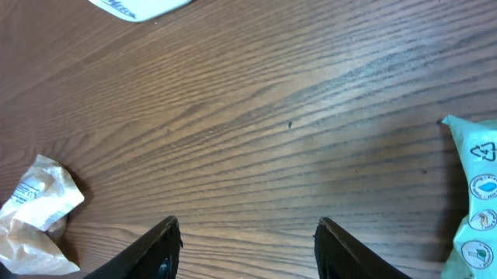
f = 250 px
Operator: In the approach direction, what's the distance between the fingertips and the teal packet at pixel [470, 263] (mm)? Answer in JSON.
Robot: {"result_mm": 17}
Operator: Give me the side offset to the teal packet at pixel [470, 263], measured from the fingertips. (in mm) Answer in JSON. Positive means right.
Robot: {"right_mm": 112}
